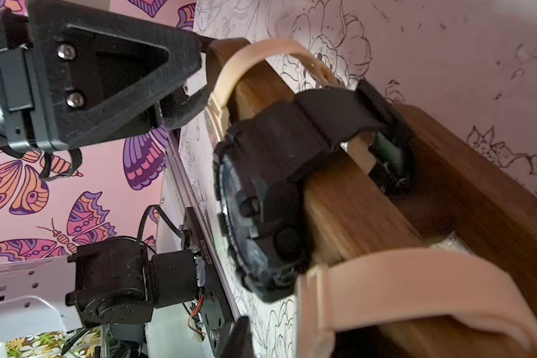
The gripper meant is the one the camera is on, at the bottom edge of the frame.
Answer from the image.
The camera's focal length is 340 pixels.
The axial distance from the jaws to the chunky black watch @ column 263, row 186 is 0.019 metres.
In image space, the end effector points at the chunky black watch @ column 263, row 186 after moving up.
The end effector points straight at the stand @ column 366, row 228 after shifting 0.019 metres to the right and 0.033 metres up.
